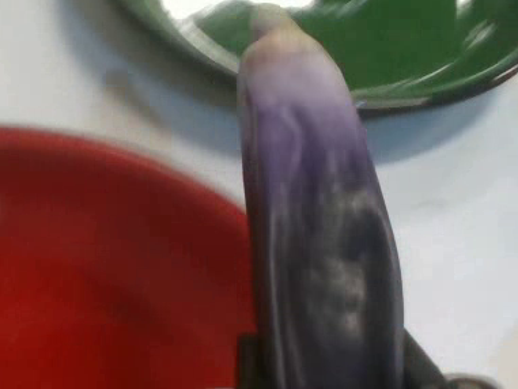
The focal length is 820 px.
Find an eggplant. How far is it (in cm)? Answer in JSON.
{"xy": [326, 271], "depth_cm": 15.6}
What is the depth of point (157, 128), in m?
0.335
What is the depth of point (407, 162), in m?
0.343
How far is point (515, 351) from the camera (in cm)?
30.2
